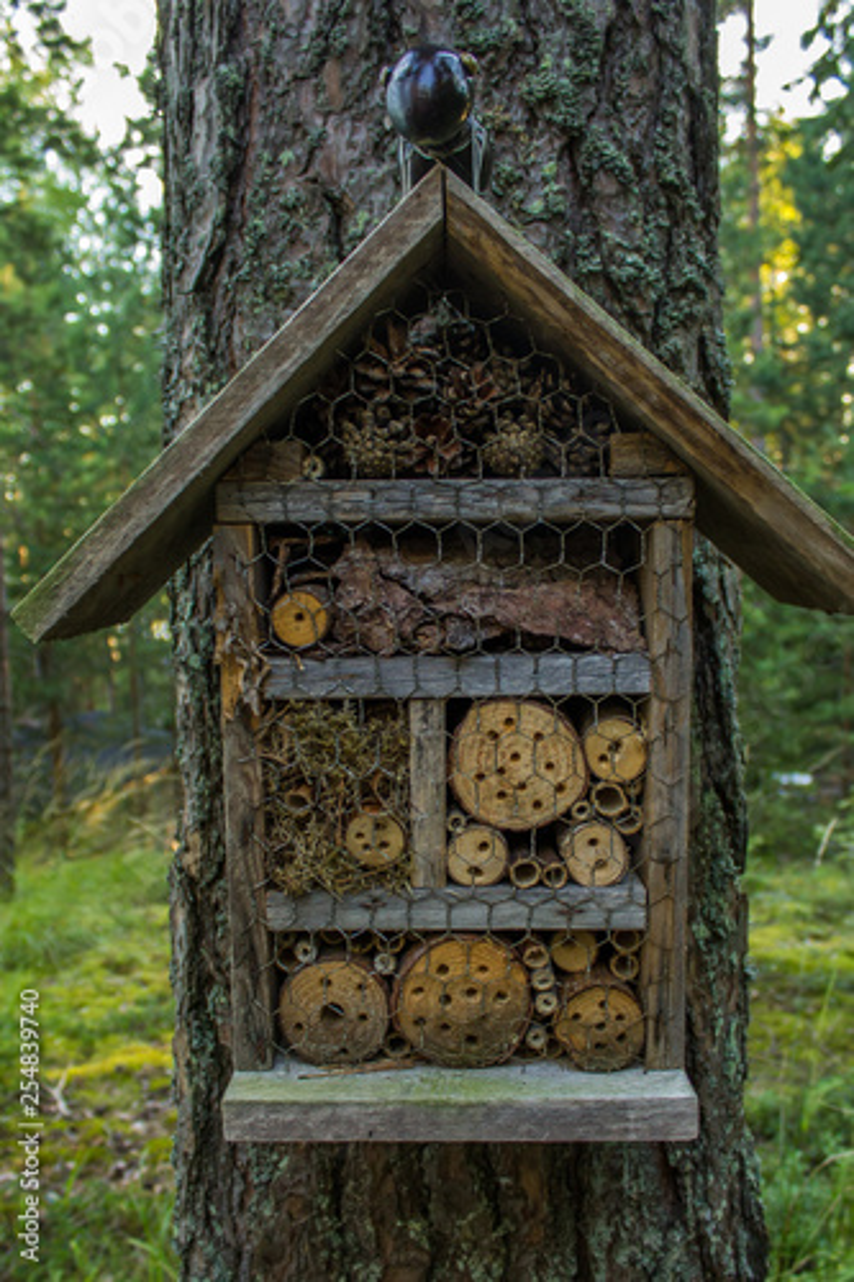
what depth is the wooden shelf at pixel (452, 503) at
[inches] 29 in from the camera.
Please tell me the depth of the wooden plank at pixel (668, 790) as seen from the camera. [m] The depth is 0.74 m.
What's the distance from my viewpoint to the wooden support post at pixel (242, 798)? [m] I'd estimate 0.74 m.
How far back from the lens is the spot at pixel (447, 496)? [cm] About 73 cm.
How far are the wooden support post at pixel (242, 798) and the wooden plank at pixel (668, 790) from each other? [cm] My estimate is 27 cm.
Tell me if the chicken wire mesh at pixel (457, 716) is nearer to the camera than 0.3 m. No.
